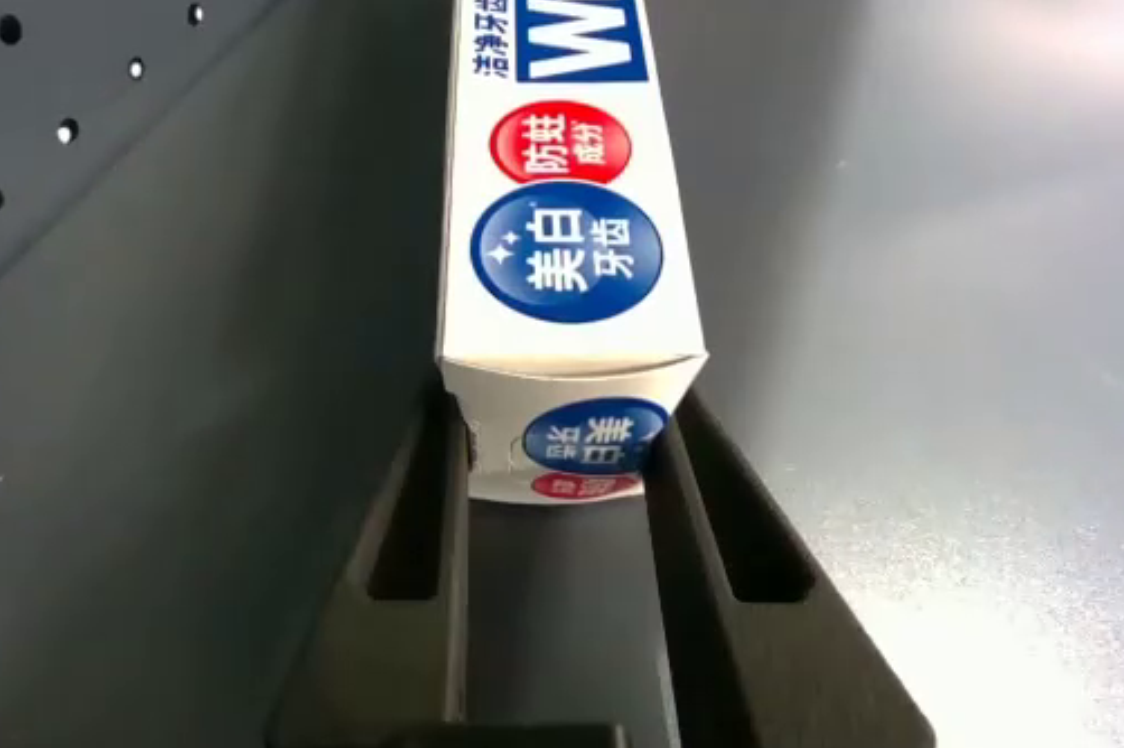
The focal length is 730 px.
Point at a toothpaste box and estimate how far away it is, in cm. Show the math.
Pixel: (572, 332)
Edges: (444, 249), (686, 249)
Size in pixels = 686 − 444 = 242 px
Actual size ≈ 3.4 cm
Depth = focal length × actual size ÷ size in pixels = 730 × 3.4 ÷ 242 = 10.3 cm
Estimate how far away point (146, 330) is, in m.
0.166
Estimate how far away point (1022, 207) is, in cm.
16.6
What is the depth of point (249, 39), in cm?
21.0
